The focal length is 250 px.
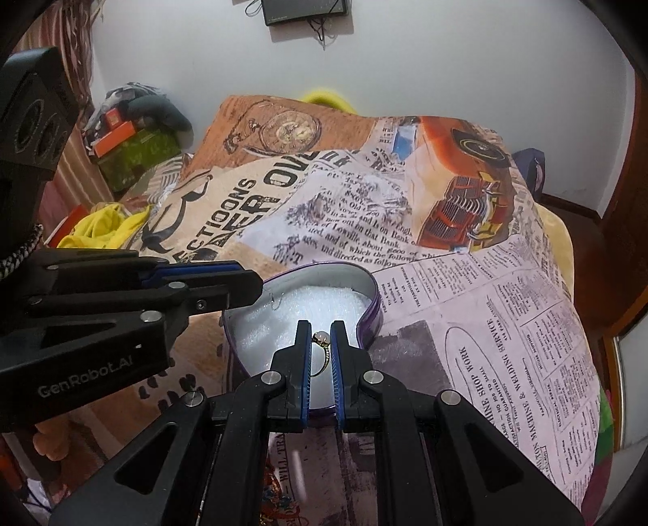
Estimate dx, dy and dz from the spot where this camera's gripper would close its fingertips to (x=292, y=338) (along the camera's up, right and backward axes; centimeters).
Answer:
(-0.6, -1.5, -1.6)

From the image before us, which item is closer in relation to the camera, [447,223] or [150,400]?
[150,400]

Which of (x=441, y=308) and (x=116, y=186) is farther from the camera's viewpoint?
(x=116, y=186)

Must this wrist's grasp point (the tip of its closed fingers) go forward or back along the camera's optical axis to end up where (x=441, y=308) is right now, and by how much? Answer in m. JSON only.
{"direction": "forward", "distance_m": 0.032}

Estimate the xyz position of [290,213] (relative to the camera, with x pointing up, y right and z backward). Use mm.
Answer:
(49, -23, -225)

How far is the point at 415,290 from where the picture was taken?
0.18 m

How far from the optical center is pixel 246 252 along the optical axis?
0.21 meters

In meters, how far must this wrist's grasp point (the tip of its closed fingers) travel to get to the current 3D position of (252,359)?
0.04

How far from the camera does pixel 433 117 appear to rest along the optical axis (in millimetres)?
524

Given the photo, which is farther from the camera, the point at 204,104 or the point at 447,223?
the point at 204,104

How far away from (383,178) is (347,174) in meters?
0.04

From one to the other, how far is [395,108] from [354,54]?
1.154 ft

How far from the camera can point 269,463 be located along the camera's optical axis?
10.7 centimetres

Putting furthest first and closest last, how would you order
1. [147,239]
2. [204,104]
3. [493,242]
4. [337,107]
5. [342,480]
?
[204,104]
[337,107]
[147,239]
[493,242]
[342,480]

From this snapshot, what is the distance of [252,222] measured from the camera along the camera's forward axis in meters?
0.23

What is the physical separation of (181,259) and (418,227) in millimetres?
231

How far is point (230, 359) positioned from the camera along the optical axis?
163 mm

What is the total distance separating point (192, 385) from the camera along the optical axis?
0.14 meters

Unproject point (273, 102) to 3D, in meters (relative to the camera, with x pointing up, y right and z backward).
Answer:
(0.396, -0.103, -0.501)

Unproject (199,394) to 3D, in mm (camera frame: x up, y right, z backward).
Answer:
(-40, -37, -66)

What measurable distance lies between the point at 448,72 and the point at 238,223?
126.7 centimetres

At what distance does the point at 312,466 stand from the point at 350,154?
14.53 inches

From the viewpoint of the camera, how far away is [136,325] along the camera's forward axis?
2.19 inches

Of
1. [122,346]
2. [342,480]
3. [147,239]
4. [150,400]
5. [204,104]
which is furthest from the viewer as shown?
[204,104]

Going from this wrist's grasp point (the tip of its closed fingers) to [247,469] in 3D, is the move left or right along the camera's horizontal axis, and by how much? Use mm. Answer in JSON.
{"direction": "left", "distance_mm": 17}

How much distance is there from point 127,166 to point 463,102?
1.89 metres

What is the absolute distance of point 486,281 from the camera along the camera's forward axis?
6.64 inches
